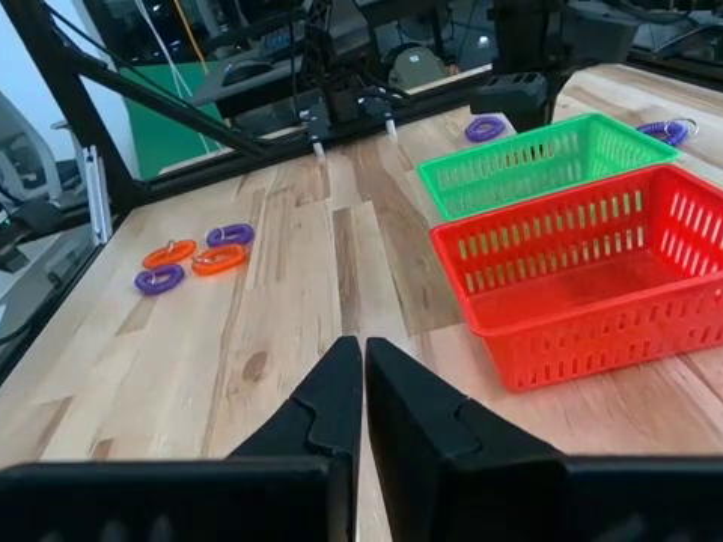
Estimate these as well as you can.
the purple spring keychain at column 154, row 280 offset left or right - 18.3 cm to the left
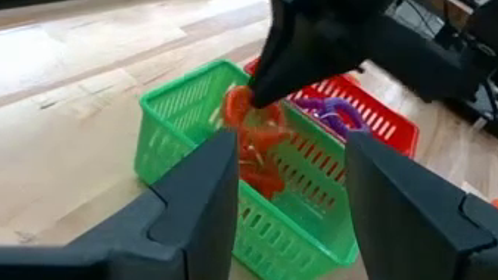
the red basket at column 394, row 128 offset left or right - 11.2 cm to the right
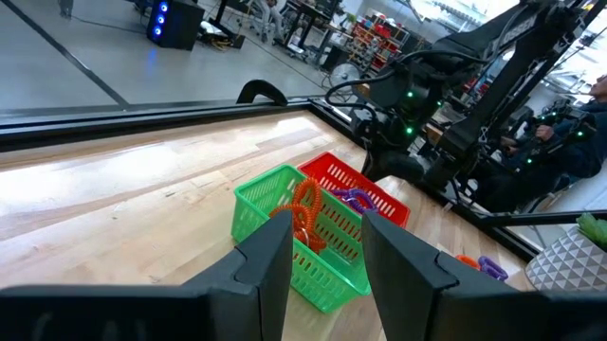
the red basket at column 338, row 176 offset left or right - 3.7 cm to the right
